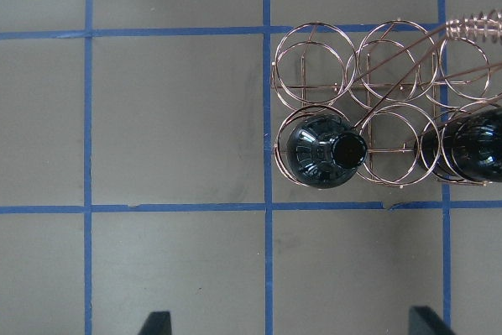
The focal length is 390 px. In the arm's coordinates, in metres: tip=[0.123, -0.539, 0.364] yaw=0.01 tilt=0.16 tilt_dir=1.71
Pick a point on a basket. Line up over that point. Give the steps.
Basket: pixel (366, 89)
Spot straight below the gripper: (274, 233)
Offset right in the picture ≈ 0.126 m
Offset up in the picture ≈ 0.192 m
Picture right, in the arm's axes = (cos(yaw), sin(yaw)) = (cos(0.01), sin(0.01)) = (1.000, 0.010)
Picture up, in the arm's axes = (-sin(yaw), cos(yaw)) = (-0.010, 1.000)
Move = offset right * picture right + offset up * picture up = 0.126 * (1.000, 0.010) + 0.192 * (-0.010, 1.000) = (0.124, 0.193) m
New position = tip + move = (0.123, -0.539) + (0.124, 0.193) = (0.247, -0.346) m
Distance to move = sqrt(0.124^2 + 0.193^2) = 0.229 m
Lined up before moving (within 0.02 m)? 0.229 >= 0.02, so no
